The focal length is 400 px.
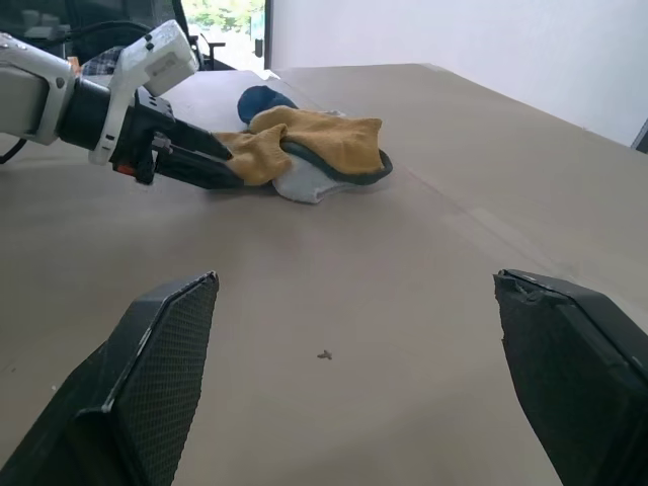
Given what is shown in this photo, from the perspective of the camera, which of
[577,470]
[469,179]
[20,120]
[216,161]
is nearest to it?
[577,470]

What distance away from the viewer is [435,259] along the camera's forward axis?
12.40 inches

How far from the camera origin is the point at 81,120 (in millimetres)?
284

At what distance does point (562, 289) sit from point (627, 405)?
0.03m

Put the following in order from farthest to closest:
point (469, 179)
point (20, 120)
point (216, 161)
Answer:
point (469, 179) > point (216, 161) > point (20, 120)

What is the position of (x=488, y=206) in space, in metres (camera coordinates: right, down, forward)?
(0.169, -0.035, 0.394)

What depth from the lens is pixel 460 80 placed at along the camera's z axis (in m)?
0.81

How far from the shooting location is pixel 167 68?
29.2 centimetres

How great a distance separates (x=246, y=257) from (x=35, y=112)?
17.5 cm

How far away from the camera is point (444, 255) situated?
1.051 feet

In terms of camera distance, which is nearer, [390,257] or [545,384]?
[545,384]

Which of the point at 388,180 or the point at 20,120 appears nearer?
the point at 20,120

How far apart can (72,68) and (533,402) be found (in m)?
0.33

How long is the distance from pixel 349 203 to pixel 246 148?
0.11m

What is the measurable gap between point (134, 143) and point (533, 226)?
0.35 meters

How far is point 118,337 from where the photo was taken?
2.62 inches

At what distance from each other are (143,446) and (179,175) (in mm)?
292

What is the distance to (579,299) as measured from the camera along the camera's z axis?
0.238 ft

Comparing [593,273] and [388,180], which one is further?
[388,180]

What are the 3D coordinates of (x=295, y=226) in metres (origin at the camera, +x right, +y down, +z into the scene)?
(-0.019, -0.012, 0.330)

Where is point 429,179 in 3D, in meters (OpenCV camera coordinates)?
(0.120, -0.066, 0.427)

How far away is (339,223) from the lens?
0.34 metres

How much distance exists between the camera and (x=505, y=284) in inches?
3.79
